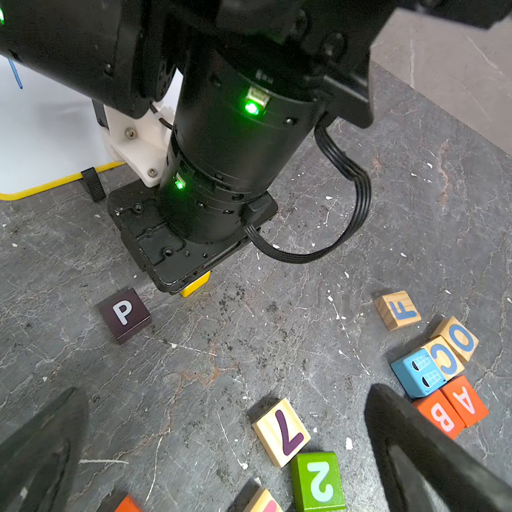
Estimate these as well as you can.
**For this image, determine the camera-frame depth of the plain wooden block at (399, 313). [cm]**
~27.2 cm.

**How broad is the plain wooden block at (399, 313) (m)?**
~0.033 m.

